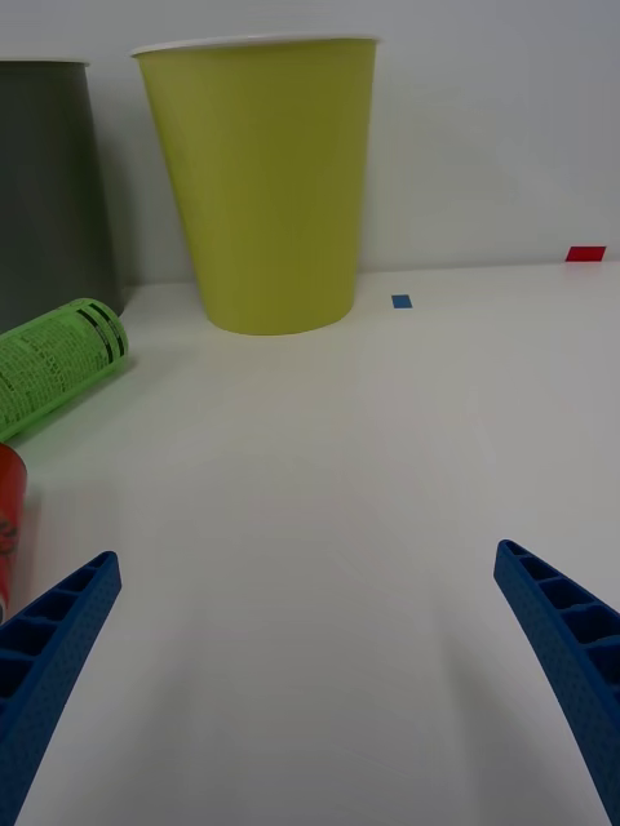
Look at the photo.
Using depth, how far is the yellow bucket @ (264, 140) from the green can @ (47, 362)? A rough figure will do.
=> From the yellow bucket @ (264, 140) to the green can @ (47, 362) it is 229 millimetres.
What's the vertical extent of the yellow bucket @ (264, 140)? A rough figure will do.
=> The yellow bucket @ (264, 140) rises 225 millimetres from the table.
